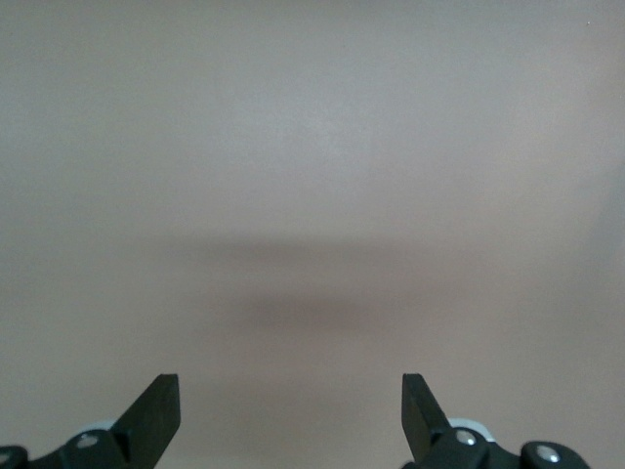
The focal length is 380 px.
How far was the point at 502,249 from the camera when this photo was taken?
518 millimetres

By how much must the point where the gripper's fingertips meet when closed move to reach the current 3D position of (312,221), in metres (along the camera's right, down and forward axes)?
(0.007, -0.086, 0.348)

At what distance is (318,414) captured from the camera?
0.554 metres

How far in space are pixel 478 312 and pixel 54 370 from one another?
61.4 centimetres

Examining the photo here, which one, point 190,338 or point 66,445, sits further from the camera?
point 190,338

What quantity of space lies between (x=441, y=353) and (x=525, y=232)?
0.205 meters

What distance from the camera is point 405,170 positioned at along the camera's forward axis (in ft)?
1.635

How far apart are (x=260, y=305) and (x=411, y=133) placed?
1.010ft

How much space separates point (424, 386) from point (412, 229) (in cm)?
39.3

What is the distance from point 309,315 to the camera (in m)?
0.534

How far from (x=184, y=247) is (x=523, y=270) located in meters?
0.470

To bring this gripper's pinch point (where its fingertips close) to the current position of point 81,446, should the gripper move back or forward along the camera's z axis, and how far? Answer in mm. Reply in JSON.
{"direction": "back", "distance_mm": 65}

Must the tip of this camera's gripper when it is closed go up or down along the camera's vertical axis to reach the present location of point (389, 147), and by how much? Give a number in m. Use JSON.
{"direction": "up", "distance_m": 0.180}

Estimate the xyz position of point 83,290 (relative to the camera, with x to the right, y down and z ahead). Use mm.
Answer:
(-324, 73, 524)

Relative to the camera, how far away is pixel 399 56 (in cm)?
46.7

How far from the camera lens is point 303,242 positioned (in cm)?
51.8

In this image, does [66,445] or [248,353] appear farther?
[248,353]

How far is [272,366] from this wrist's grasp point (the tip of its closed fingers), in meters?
0.403

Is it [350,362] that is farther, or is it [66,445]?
[350,362]

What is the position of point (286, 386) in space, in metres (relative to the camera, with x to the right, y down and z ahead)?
(-0.042, 0.215, 0.549)

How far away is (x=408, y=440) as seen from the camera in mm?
136

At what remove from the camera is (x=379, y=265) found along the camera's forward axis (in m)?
0.523

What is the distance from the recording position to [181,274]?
0.523 metres

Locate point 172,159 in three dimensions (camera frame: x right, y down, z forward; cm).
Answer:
(-18.5, -10.2, 48.7)

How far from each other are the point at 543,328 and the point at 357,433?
1.009ft
